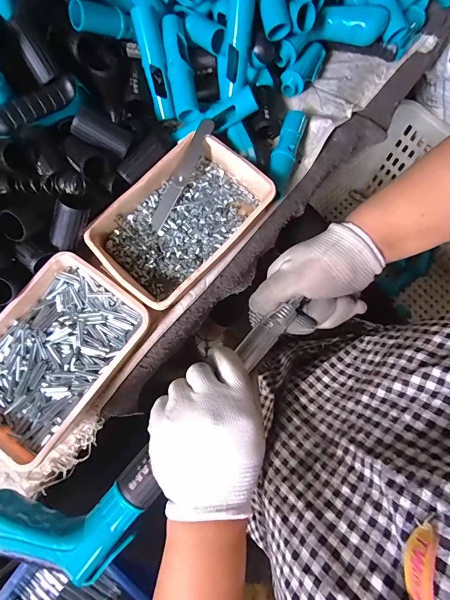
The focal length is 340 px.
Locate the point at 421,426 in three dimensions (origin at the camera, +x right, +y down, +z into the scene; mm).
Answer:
(124, 79, 212)

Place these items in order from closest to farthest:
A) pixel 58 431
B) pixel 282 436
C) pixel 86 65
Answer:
pixel 282 436
pixel 58 431
pixel 86 65

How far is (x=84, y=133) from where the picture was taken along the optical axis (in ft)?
1.236

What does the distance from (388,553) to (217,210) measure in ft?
1.185

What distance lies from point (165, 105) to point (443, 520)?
1.625 ft

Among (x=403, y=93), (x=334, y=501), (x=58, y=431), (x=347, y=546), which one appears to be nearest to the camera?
(x=347, y=546)

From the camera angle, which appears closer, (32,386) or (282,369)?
(32,386)

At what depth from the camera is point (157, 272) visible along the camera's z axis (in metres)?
0.406

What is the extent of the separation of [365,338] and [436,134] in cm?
70.4

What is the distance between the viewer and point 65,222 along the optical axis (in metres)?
0.363

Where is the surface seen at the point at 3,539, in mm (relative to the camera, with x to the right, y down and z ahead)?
(-167, 181, 254)

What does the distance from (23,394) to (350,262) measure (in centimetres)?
35.6

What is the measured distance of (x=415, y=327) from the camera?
270 millimetres

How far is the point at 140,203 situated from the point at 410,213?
0.304 meters

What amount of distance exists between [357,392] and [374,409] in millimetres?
24

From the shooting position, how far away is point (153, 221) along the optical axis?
0.421 metres

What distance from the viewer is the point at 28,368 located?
37.0 cm

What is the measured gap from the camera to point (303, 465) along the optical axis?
10.14 inches

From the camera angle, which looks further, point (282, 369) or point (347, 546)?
point (282, 369)

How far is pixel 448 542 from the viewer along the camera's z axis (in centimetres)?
15.2

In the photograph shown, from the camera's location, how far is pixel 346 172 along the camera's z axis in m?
1.002

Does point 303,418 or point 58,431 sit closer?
point 303,418

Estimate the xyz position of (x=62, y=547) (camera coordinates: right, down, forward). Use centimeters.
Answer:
(-12.4, 19.0, 25.7)
